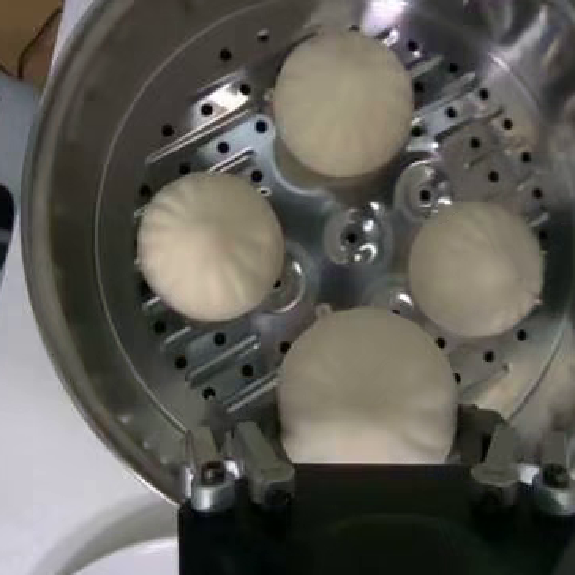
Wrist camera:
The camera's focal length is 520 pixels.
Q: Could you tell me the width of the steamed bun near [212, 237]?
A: approx. 2.8 inches
